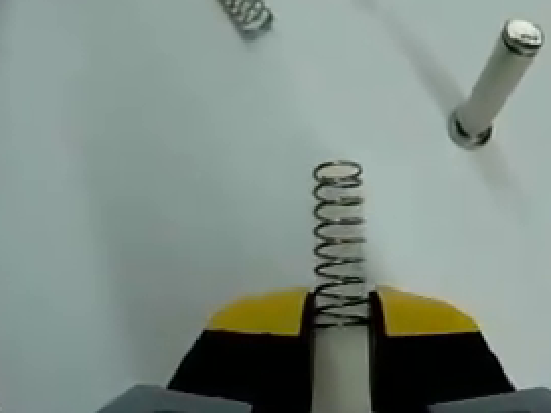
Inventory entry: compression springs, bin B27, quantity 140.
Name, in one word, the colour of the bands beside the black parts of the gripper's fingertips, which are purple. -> Yellow
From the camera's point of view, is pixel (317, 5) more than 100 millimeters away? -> yes
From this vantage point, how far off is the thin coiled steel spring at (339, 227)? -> 144 millimeters
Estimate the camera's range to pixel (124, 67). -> 175 millimeters
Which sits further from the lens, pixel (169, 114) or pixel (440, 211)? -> pixel (169, 114)
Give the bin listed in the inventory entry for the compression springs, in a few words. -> Bin B27
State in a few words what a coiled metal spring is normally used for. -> Storing energy or absorbing shock
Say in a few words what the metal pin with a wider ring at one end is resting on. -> The pale, flat surface
